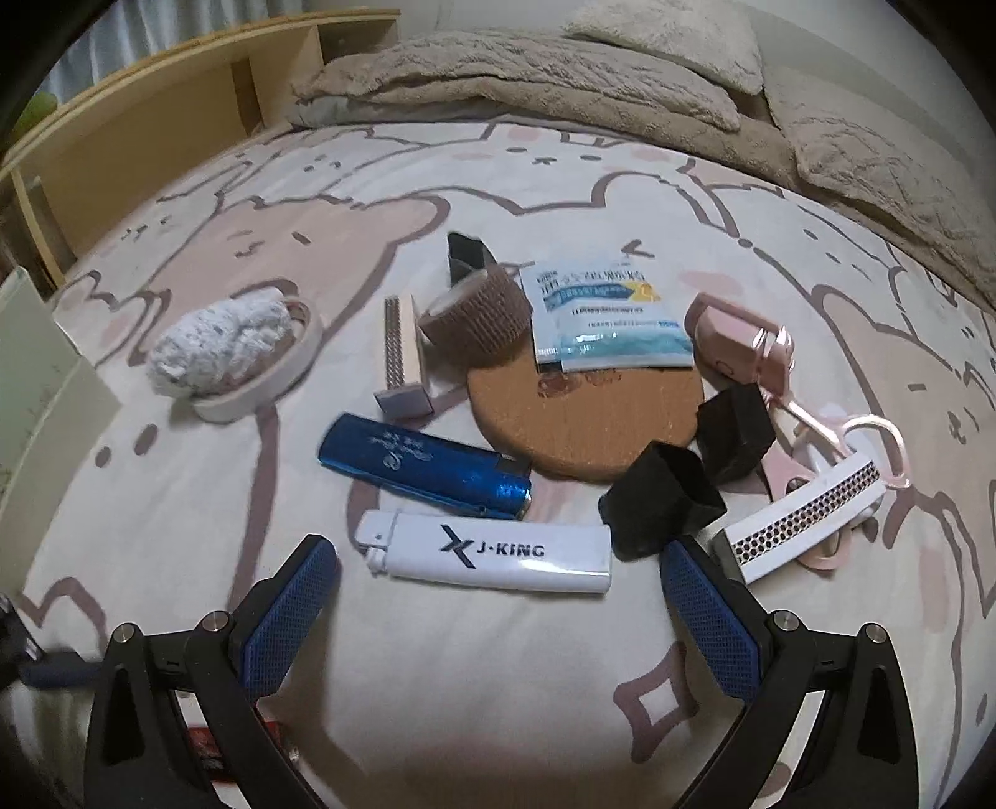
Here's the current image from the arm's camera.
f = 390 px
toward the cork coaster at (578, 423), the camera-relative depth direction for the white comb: farther
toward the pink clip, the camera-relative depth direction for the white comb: farther
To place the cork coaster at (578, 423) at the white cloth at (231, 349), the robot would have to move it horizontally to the left in the image.
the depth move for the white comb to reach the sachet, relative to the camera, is farther
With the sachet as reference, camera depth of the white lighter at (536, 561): closer.
